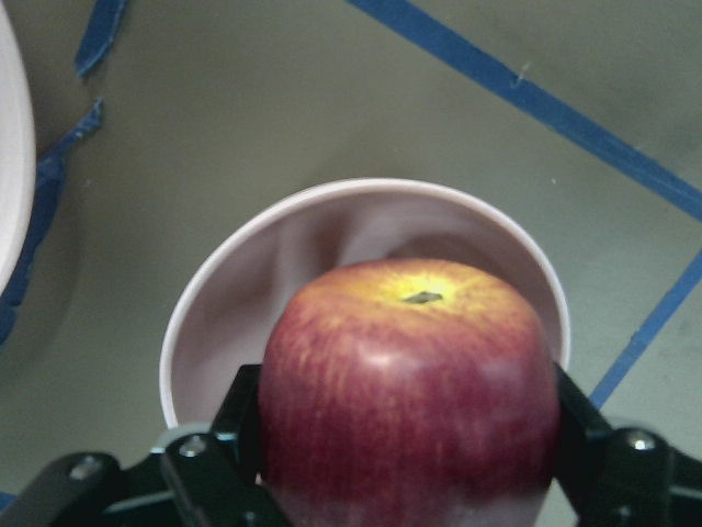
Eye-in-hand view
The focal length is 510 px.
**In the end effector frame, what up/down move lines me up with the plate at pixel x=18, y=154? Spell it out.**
up seven centimetres

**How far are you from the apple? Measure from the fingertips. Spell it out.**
five centimetres

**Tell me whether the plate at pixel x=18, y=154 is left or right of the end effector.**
left

